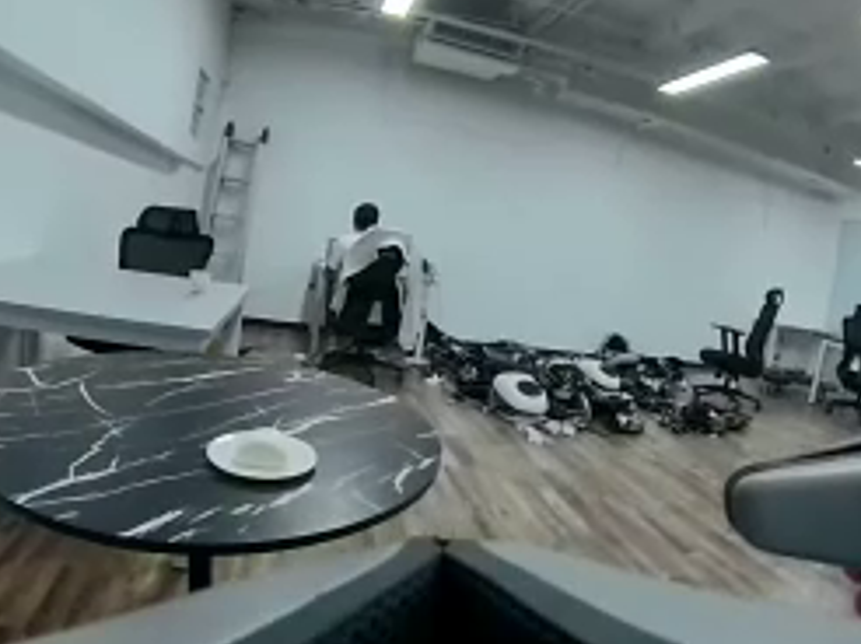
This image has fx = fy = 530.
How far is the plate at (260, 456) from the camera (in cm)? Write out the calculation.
Real size ≈ 15.2 cm
Opposite edges: (208, 456), (316, 456)
Size in pixels = 316 - 208 = 108 px
Distance from the camera = focal length * real size / size in pixels = 530 * 15.2 / 108 = 74.6 cm
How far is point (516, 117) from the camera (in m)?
5.24
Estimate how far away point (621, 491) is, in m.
2.41
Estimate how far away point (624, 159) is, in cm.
548.6
